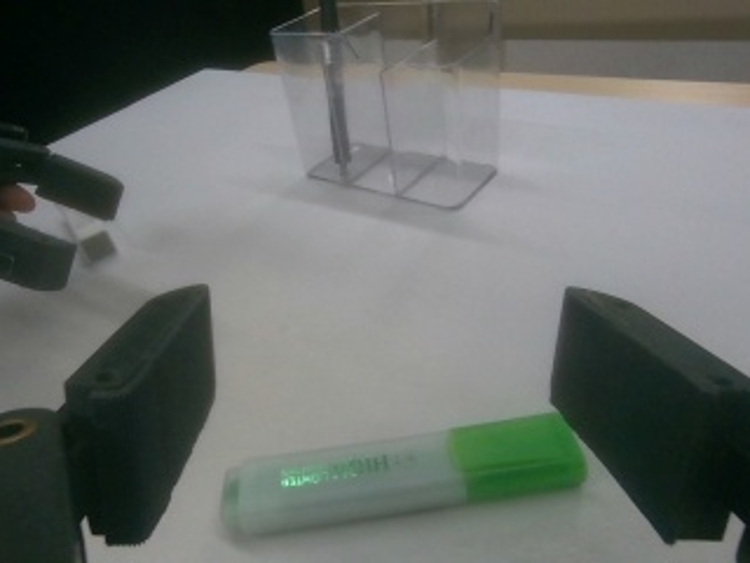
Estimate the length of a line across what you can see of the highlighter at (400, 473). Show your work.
Physical size ≈ 2.4 cm
Opposite edges: (395, 439), (407, 513)
Size in the image = sqrt((407 - 395)^2 + (513 - 439)^2) = 75 px
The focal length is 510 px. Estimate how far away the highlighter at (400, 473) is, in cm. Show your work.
Distance = focal length * physical size / size in the image = 510 * 2.4 / 75 = 16.3 cm
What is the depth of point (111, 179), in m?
0.282
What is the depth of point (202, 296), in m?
0.090
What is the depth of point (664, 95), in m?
0.423
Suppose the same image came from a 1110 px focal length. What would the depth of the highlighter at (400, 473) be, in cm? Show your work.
Distance = focal length * physical size / size in the image = 1110 * 2.4 / 75 = 35.5 cm
